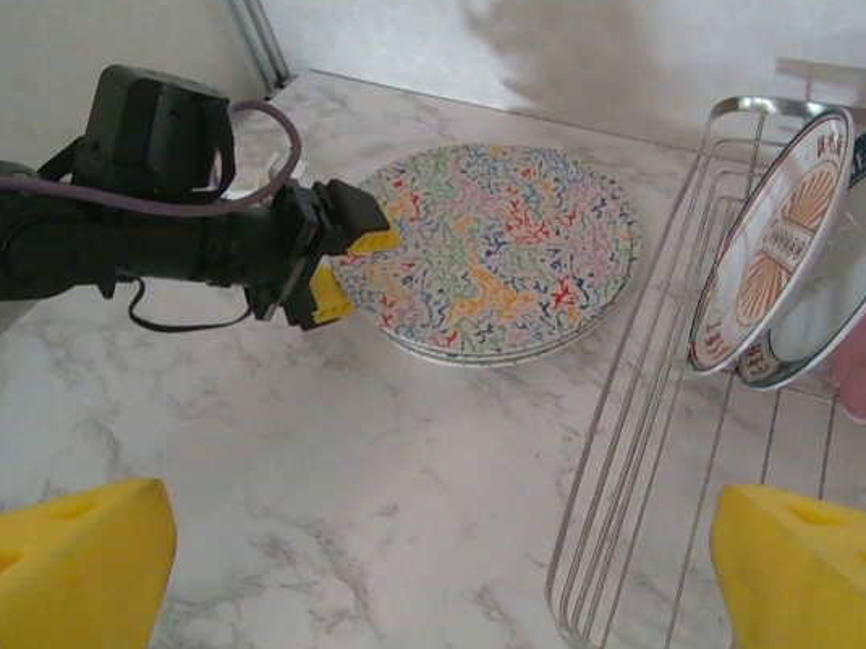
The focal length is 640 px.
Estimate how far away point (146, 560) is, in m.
0.087
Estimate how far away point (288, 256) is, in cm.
42.5
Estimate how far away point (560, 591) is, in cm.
38.4
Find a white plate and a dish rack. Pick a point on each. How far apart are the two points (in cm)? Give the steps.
White plate: at (785, 222), depth ≈ 41.0 cm
Dish rack: at (674, 434), depth ≈ 43.3 cm
Offset in the image plane ≈ 15.7 cm
Depth offset = 43.3 - 41.0 = 2.3 cm
Straight-line distance = √(offset in the image plane² + depth offset²) = √(15.7² + 2.3²) = 15.9 cm
